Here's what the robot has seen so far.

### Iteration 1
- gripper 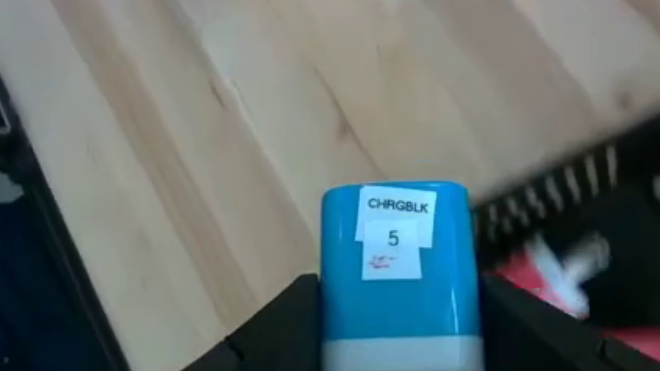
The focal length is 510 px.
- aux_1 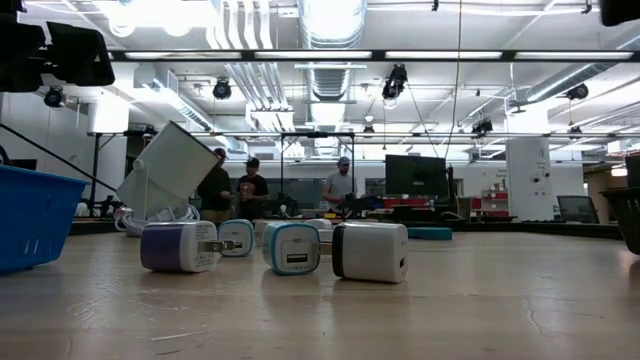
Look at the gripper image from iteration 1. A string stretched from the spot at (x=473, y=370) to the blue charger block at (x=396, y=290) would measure 2.1 cm.
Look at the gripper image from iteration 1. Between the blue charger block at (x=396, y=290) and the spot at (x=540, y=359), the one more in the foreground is the spot at (x=540, y=359).

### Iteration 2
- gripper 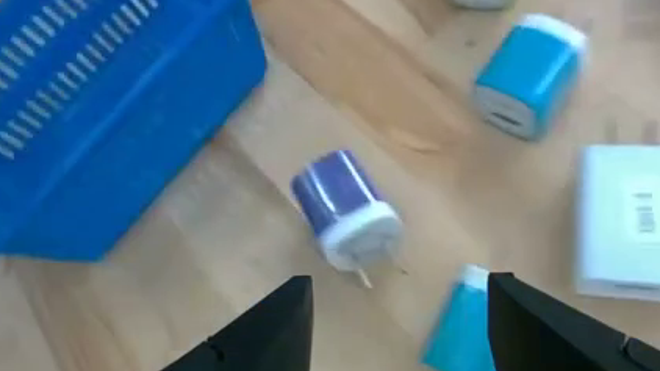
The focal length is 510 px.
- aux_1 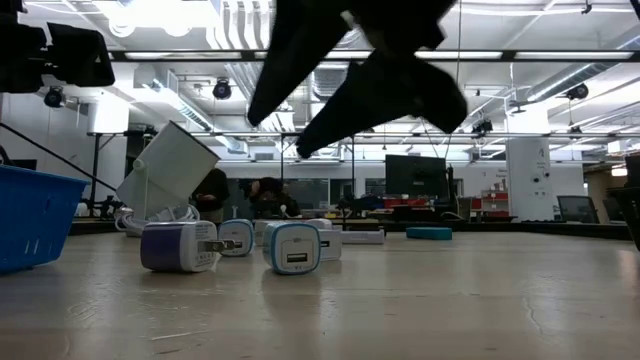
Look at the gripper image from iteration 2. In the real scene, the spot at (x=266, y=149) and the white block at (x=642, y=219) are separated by 15.5 cm, point to point.
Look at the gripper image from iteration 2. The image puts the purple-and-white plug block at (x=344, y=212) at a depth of 17.8 cm.
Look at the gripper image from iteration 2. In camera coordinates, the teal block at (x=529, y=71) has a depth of 18.0 cm.
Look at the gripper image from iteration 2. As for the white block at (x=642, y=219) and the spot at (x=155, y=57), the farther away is the spot at (x=155, y=57).
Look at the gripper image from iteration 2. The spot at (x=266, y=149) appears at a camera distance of 23.9 cm.
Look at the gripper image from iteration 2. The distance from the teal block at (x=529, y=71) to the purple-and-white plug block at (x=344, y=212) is 8.2 cm.
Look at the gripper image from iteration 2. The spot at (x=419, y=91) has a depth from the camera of 22.5 cm.
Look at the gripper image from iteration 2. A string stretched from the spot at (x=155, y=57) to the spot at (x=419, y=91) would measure 15.2 cm.
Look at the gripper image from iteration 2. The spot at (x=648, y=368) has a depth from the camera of 6.1 cm.
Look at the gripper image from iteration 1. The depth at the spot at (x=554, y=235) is 20.2 cm.
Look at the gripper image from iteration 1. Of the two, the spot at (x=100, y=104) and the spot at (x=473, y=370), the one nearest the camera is the spot at (x=473, y=370).
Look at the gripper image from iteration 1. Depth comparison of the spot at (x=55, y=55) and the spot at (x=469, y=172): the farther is the spot at (x=55, y=55).
